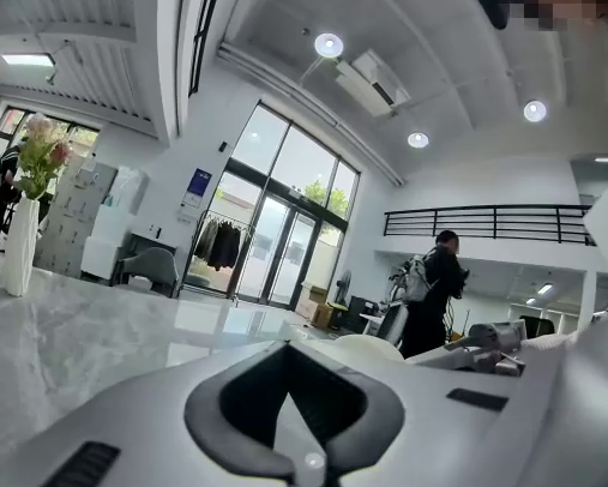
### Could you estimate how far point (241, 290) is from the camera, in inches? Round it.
It's about 143 in away.

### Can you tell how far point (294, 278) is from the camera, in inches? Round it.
I'd estimate 172 in.

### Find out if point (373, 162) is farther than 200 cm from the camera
yes

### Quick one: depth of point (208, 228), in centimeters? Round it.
Around 287 cm.

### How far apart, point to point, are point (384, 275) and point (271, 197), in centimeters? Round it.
That's roughly 433 cm.

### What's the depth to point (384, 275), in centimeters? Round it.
Approximately 573 cm.

